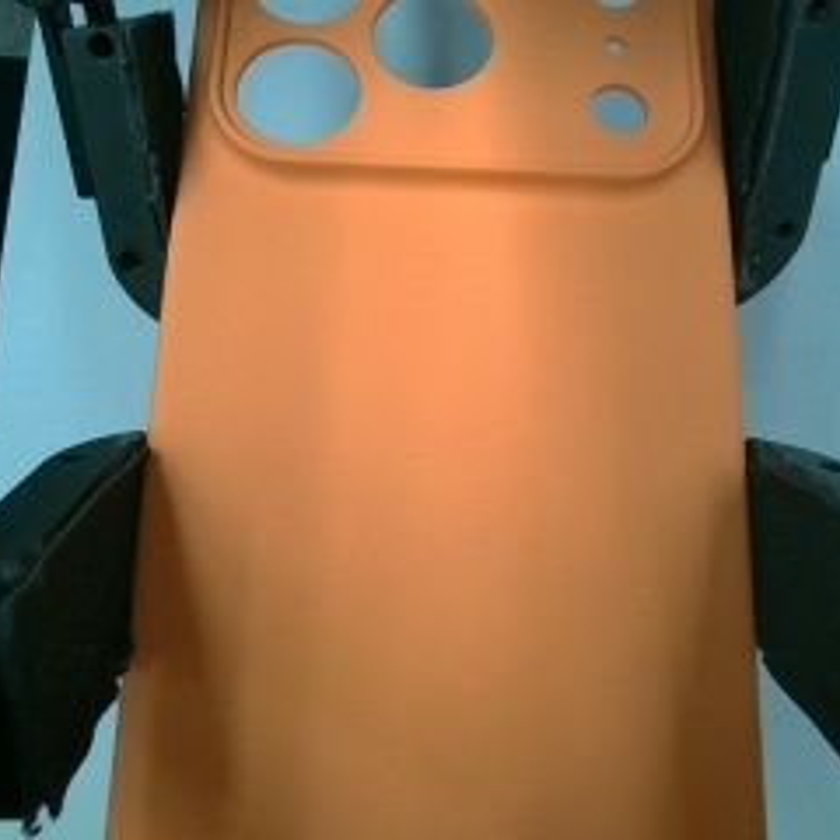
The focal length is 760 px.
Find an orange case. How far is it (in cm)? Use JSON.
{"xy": [442, 659], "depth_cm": 7.9}
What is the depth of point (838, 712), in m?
0.068
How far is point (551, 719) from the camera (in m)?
0.078
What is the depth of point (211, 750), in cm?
7.7
